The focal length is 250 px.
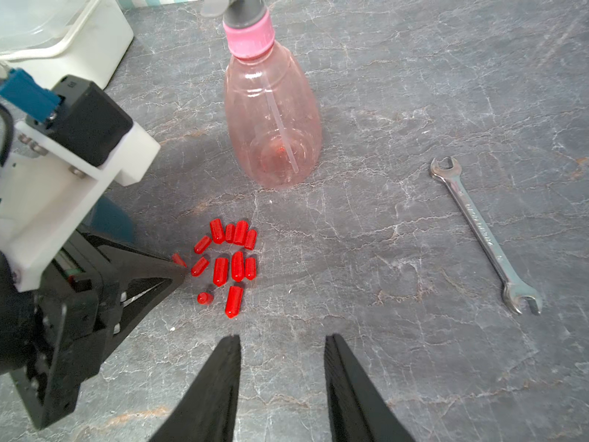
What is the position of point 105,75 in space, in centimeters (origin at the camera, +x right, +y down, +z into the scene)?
(-28.7, -20.5, 35.4)

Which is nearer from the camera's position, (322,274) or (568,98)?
(322,274)

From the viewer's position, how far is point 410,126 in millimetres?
270

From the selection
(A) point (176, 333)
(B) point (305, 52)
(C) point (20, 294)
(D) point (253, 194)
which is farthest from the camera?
(B) point (305, 52)

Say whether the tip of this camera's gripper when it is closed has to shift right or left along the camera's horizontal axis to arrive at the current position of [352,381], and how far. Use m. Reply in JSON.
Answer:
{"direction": "right", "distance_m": 0.021}

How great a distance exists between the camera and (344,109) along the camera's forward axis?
0.290m

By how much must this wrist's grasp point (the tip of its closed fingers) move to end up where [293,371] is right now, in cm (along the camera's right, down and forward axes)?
(0.4, 6.1, 10.0)

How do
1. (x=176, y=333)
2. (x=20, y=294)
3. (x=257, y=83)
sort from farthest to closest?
(x=176, y=333), (x=257, y=83), (x=20, y=294)

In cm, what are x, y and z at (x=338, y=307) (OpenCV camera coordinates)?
(3.6, 6.6, 21.0)

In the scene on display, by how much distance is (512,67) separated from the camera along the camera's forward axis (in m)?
0.285

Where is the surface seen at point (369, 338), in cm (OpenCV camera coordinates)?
(5.8, 8.6, 20.0)

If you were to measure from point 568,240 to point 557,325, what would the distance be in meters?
0.067

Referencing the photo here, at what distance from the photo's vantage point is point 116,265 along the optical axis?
139 mm

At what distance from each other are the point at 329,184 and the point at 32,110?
21.6 centimetres

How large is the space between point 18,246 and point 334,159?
244mm

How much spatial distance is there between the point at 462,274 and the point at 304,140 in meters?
0.167

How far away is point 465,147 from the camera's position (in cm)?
25.4

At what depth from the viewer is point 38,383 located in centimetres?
11.5

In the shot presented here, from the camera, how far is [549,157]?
240mm

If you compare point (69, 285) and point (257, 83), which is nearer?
point (69, 285)

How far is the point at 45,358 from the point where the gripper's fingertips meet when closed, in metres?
0.116

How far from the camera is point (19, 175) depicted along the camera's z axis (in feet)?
0.355

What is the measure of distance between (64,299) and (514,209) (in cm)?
32.1

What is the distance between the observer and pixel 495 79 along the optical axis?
28.1 cm

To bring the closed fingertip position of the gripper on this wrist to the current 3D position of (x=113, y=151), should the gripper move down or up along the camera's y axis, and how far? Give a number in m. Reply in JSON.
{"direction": "up", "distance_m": 0.083}

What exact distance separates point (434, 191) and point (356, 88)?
0.149 m
